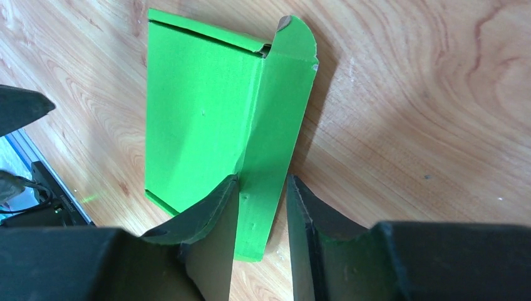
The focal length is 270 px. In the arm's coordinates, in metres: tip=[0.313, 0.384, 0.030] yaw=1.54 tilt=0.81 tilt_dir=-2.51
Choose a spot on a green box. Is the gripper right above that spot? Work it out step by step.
Green box: at (231, 79)
Spot straight below the gripper: (252, 181)
Gap right in the picture ≈ -0.006 m
Gap up in the picture ≈ 0.055 m
Picture right, in the arm's axes = (cos(yaw), sin(yaw)) = (cos(1.54), sin(1.54)) = (0.031, 1.000)
Picture up, in the arm's axes = (-sin(yaw), cos(yaw)) = (-1.000, 0.031)
Move = gap right * picture right + gap up * picture up = -0.006 * (0.031, 1.000) + 0.055 * (-1.000, 0.031) = (-0.055, -0.004) m
Target = tip + move = (0.313, 0.384) + (-0.055, -0.004) = (0.258, 0.380) m
Length of the move = sqrt((-0.055)^2 + (-0.004)^2) = 0.055 m
Lined up (within 0.02 m)? 0.055 >= 0.02, so no
